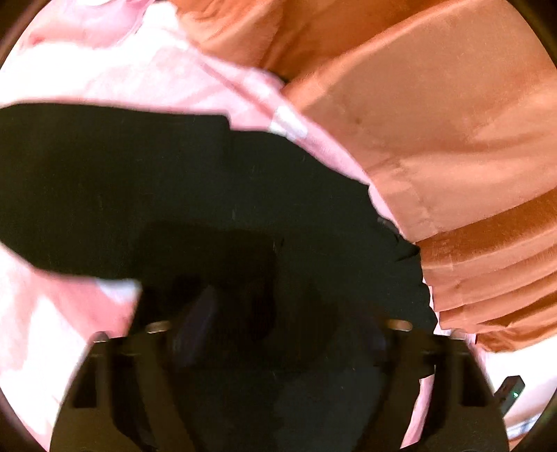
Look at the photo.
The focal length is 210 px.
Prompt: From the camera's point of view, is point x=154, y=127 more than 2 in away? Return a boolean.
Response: true

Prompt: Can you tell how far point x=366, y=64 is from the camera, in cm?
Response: 12.4 cm or so.

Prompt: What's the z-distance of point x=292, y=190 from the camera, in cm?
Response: Point x=292, y=190 sits about 19.7 cm away.

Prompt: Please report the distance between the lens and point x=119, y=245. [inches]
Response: Close to 4.3 in.

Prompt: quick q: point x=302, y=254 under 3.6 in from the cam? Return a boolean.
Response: false

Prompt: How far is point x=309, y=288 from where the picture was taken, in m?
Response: About 0.172 m from the camera.

